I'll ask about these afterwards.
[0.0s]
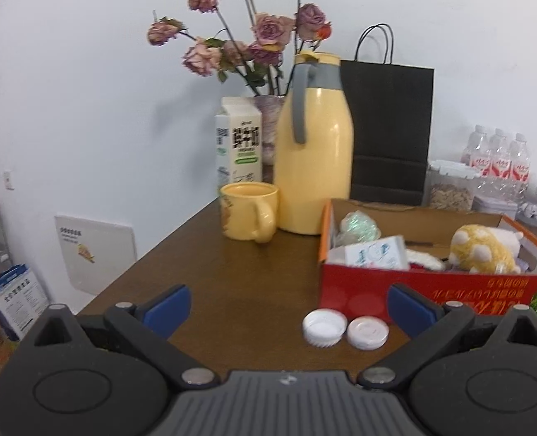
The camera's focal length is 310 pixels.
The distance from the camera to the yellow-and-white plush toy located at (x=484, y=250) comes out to 0.28 metres.
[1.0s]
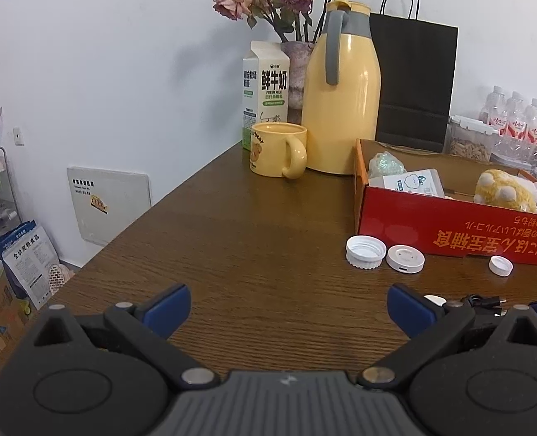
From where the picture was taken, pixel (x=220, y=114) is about 0.80 metres away.
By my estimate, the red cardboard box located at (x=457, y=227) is 0.28 metres from the camera.
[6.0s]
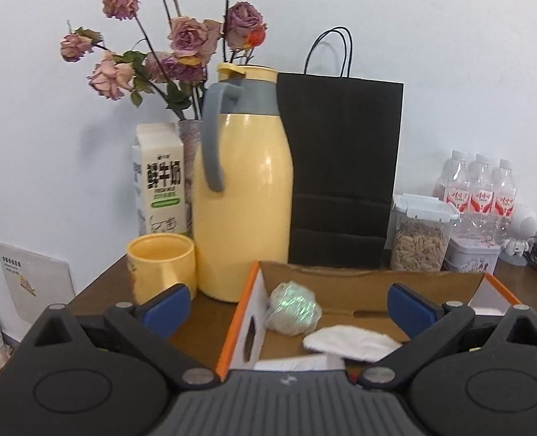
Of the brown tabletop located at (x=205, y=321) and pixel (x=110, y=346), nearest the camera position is pixel (x=110, y=346).
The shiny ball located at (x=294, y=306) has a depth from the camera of 0.33 metres.
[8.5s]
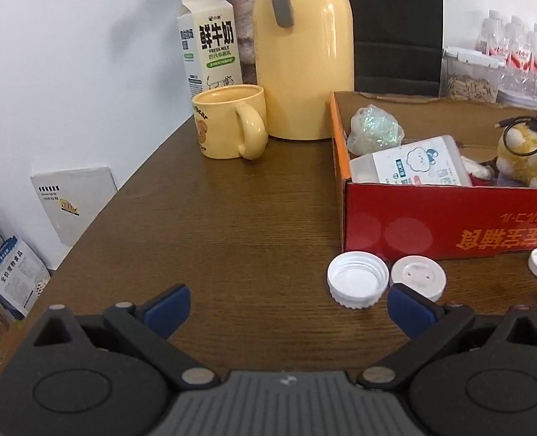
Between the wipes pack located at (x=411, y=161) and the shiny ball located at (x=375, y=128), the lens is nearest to the wipes pack.
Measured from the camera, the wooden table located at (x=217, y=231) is 0.27 metres away.
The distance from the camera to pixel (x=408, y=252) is 0.21 metres.
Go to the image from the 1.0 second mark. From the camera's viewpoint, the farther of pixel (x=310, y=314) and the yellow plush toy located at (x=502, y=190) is the yellow plush toy located at (x=502, y=190).
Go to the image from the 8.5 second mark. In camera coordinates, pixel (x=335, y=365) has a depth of 0.16 metres.
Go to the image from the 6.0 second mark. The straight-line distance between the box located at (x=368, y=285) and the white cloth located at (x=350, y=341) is 0.09 metres.
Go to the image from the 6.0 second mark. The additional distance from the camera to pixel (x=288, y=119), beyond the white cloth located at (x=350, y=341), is 0.18 metres.
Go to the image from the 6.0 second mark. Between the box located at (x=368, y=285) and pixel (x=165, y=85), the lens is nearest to the box located at (x=368, y=285).
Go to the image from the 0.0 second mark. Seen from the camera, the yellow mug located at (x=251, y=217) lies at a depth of 0.49 metres.
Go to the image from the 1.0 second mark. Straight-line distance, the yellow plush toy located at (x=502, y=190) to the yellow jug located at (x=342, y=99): 0.29 metres.
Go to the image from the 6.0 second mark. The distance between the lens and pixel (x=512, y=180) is 0.51 metres.
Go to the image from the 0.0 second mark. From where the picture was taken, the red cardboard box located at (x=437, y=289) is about 0.27 metres away.
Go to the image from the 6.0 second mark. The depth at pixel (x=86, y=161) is 0.67 metres.
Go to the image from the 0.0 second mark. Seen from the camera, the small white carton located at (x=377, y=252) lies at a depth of 0.31 metres.
